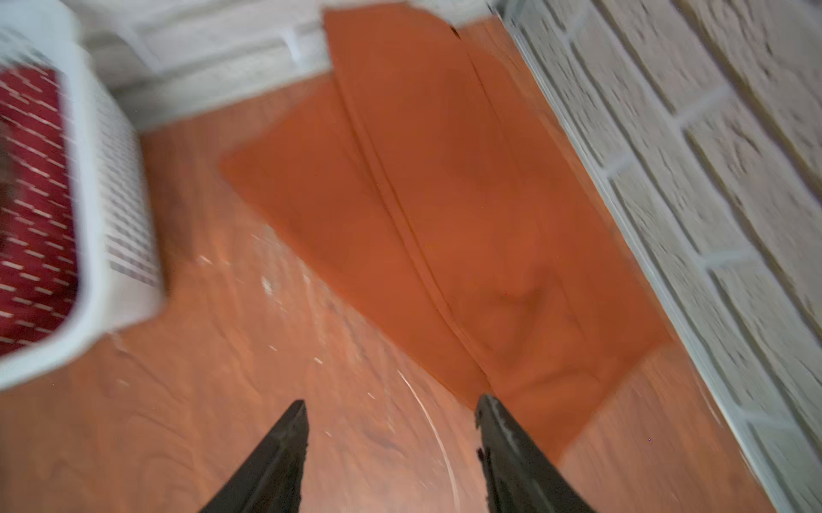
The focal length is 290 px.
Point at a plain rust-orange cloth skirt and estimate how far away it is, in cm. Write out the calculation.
Pixel: (412, 182)
Endpoints: (322, 87), (626, 373)
Size in the image = sqrt((626 - 322)**2 + (373 - 87)**2) = 417 px
Real size ~ 42.4 cm
Depth = focal length * real size / size in the image = 290 * 42.4 / 417 = 29.5 cm
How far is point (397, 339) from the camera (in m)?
0.272
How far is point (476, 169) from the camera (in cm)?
31.6
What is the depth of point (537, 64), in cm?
35.2
